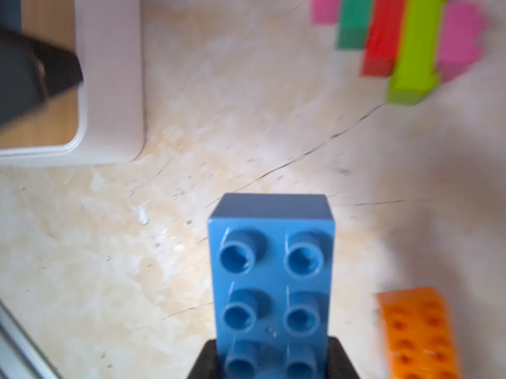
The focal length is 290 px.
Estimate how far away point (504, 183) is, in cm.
18.4
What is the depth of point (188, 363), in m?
0.23
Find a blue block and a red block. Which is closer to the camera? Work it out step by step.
Blue block: pixel (270, 231), depth ≈ 7.1 cm
Red block: pixel (383, 46), depth ≈ 16.8 cm
Comparison: 7.1 < 16.8
Answer: blue block
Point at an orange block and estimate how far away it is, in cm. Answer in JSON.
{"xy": [423, 357], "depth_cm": 14.5}
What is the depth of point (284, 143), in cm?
21.1
